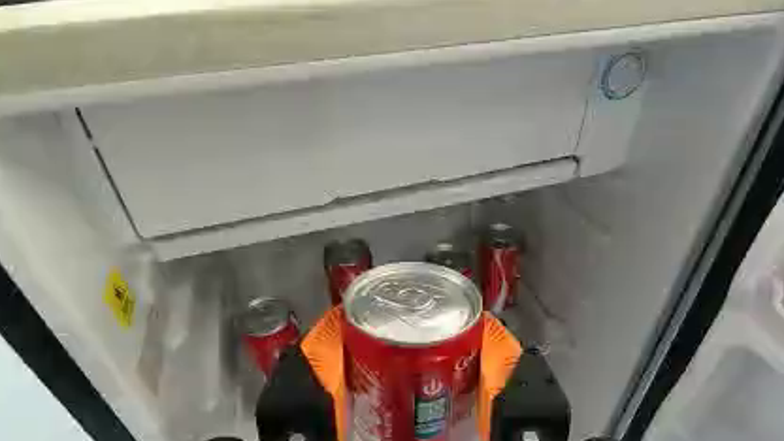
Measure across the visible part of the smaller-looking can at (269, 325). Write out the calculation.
Actual span ~ 5.9 cm
Endpoints: (247, 352), (287, 304)
Span in the image = sqrt((287 - 247)**2 + (352 - 304)**2) = 62 px
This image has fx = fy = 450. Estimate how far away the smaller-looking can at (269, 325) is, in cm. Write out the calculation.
Depth = focal length * actual span / span in the image = 450 * 5.9 / 62 = 42.8 cm
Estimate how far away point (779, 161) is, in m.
0.28
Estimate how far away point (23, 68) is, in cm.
15.4
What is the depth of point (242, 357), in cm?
52.2
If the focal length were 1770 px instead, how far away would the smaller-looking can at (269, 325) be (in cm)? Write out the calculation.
Depth = focal length * actual span / span in the image = 1770 * 5.9 / 62 = 168.4 cm
